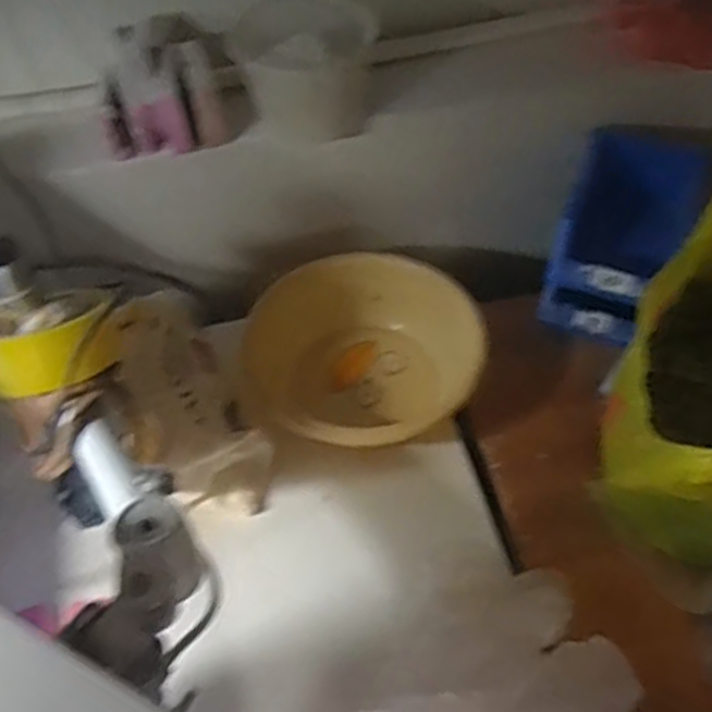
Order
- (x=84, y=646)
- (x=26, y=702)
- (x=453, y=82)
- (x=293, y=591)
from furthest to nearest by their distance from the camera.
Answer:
(x=453, y=82), (x=293, y=591), (x=26, y=702), (x=84, y=646)

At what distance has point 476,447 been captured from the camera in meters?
0.777

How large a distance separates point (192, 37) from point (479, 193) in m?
0.346

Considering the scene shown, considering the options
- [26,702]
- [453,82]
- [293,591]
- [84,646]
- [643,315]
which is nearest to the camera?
[84,646]

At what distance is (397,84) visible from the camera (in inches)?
30.71

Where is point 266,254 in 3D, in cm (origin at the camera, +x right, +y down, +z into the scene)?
(-10.0, -11.3, 88.5)

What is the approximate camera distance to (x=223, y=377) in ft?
2.451

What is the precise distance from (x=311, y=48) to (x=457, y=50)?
0.159 metres

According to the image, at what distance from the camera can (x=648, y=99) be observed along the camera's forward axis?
0.890 m

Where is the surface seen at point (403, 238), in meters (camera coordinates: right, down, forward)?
(0.053, -0.132, 0.898)

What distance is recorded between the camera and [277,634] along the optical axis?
0.675 metres

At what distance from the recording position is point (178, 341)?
2.307 feet

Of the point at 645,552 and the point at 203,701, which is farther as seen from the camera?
the point at 645,552

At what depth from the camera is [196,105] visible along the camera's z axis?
0.730 metres

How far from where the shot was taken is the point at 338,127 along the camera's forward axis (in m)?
0.784

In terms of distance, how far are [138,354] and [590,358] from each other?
18.18 inches

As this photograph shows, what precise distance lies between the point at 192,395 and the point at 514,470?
1.034ft

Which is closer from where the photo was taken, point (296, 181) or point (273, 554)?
point (273, 554)

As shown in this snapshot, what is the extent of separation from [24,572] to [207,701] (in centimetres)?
20.8

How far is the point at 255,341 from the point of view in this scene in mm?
837

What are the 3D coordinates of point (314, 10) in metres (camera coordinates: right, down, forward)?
(-0.041, -0.338, 0.778)

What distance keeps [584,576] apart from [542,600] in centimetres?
12.6

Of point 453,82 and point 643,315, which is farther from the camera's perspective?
point 453,82
